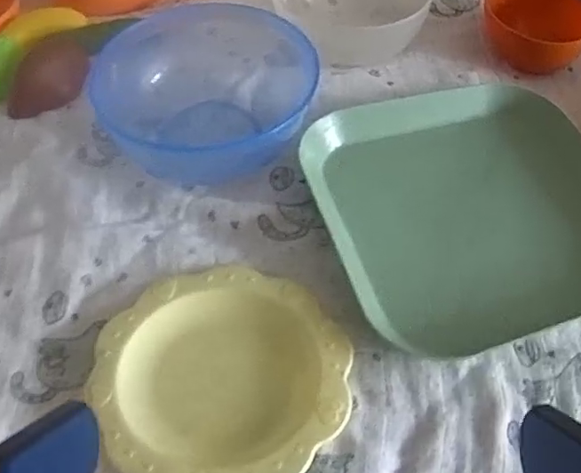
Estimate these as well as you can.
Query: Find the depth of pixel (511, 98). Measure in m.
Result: ~0.33 meters
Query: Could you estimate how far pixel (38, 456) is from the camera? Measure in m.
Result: ~0.11 meters
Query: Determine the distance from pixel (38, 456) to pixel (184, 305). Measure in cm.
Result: ~15 centimeters
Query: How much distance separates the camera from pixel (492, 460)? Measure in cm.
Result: ~22 centimeters
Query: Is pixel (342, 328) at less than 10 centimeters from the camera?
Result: No
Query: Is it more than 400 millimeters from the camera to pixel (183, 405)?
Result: No
